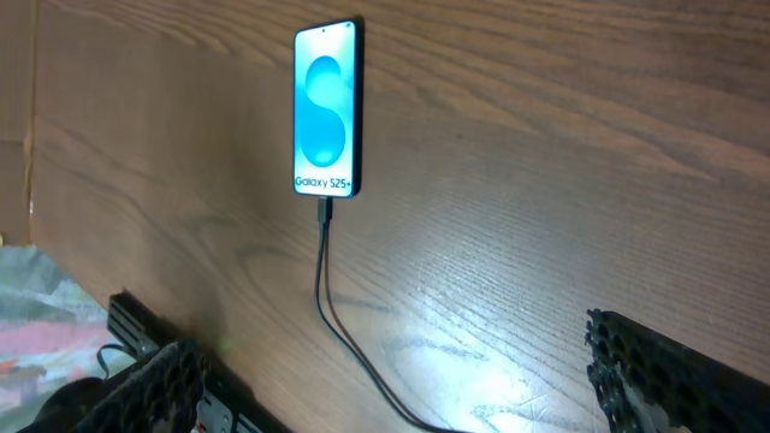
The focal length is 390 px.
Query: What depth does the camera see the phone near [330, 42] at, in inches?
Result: The depth is 13.8 inches.
